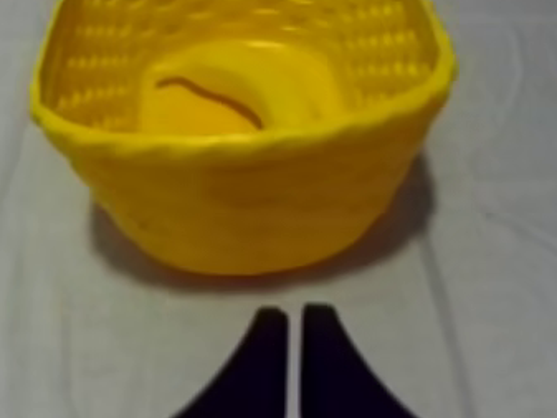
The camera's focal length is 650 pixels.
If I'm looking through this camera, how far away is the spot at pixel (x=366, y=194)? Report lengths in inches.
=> The spot at pixel (x=366, y=194) is at a depth of 10.9 in.
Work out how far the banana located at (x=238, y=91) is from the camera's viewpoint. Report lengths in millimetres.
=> Seen from the camera, the banana located at (x=238, y=91) lies at a depth of 398 mm.
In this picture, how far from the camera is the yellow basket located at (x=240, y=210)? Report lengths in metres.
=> The distance from the camera to the yellow basket located at (x=240, y=210) is 0.257 m.
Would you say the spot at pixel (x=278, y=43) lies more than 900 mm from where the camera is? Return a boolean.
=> false
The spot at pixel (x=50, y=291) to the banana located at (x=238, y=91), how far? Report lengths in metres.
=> The spot at pixel (x=50, y=291) and the banana located at (x=238, y=91) sit about 0.172 m from each other.
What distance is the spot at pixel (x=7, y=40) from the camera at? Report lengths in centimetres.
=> In this image, the depth of the spot at pixel (x=7, y=40) is roughly 45.2 cm.
